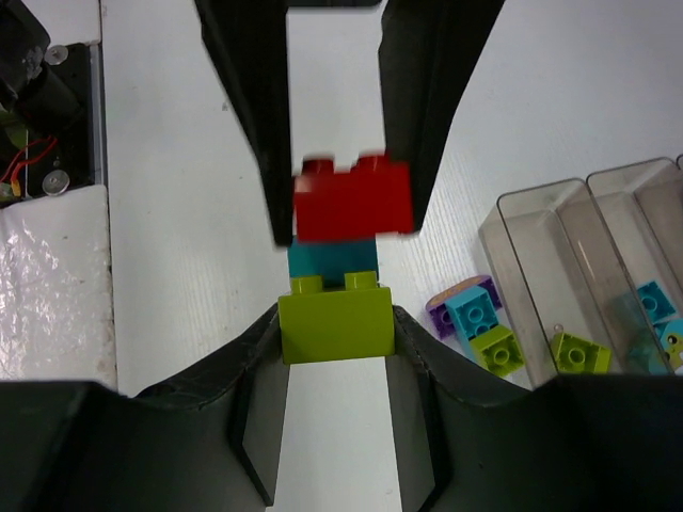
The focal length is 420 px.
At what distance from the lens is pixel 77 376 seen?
1.260 ft

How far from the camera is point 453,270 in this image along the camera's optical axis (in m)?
0.392

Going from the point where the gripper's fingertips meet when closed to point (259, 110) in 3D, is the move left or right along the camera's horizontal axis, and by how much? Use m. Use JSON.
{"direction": "left", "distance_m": 0.019}

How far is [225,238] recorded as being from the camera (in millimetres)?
417

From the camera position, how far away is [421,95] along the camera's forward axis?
0.352ft

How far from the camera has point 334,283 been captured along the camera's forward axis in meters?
0.144

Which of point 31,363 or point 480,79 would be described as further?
point 480,79

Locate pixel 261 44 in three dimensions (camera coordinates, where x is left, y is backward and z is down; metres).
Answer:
(0.017, -0.092, -0.046)

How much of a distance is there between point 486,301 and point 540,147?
0.629 feet

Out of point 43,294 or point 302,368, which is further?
point 43,294

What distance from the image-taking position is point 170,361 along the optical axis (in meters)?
0.382

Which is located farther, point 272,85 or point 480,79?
point 480,79

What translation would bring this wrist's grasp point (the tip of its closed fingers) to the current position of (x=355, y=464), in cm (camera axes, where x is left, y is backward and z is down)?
(-1.5, -19.7, 15.3)

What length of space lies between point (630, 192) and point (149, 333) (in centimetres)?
47.7

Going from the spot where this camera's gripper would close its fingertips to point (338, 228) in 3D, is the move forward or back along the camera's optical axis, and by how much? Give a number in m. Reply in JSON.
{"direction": "back", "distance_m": 0.033}

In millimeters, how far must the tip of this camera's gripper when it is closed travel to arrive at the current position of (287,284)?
254

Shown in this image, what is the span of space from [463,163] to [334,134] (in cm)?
13.7

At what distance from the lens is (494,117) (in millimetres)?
440

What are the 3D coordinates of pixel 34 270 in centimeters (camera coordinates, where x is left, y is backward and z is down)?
(30.6, -42.0, 1.6)

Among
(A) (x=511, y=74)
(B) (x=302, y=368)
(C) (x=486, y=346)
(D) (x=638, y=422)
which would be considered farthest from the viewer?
(A) (x=511, y=74)

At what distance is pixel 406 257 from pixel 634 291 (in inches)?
7.19

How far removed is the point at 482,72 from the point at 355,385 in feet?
1.177

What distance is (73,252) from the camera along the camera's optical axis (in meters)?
0.424

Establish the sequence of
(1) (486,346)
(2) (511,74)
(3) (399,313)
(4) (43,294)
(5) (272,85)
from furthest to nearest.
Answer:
1. (2) (511,74)
2. (4) (43,294)
3. (1) (486,346)
4. (3) (399,313)
5. (5) (272,85)

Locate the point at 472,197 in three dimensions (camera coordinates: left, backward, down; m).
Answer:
(-0.132, -0.413, -0.055)

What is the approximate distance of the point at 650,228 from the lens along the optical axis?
389 mm

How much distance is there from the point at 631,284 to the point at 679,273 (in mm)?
99
